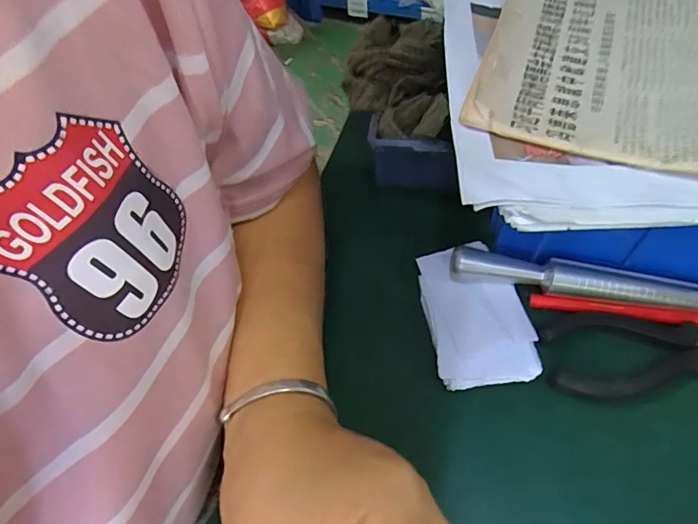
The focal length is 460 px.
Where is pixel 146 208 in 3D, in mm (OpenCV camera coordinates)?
(-68, -18, 160)

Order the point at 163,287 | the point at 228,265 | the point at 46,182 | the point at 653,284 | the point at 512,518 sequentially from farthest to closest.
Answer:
the point at 653,284
the point at 512,518
the point at 228,265
the point at 163,287
the point at 46,182

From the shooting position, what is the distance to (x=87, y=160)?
0.140 metres

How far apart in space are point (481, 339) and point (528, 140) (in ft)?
0.387

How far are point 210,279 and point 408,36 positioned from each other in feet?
0.815

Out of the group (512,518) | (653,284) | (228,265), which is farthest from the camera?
(653,284)

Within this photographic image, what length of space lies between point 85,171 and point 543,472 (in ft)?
0.818

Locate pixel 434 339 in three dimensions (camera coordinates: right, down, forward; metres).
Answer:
(0.053, 0.048, 0.277)

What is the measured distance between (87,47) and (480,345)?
0.754ft

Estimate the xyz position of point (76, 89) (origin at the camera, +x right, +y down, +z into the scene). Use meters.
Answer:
(-0.077, -0.049, 0.136)

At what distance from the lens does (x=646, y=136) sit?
23.6 cm

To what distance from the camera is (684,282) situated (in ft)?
0.883

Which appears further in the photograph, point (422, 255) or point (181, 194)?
point (422, 255)

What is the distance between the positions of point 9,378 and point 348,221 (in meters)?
0.229

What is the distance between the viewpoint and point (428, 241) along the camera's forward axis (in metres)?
0.318

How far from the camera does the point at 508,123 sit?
0.248 metres

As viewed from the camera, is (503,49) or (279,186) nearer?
(279,186)

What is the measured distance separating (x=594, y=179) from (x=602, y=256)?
2.73 inches

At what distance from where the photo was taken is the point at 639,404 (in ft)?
0.804

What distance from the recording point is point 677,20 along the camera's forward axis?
28.2cm

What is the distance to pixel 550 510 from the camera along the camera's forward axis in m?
0.229

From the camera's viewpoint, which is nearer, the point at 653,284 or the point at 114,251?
the point at 114,251

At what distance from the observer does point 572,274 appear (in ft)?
0.902
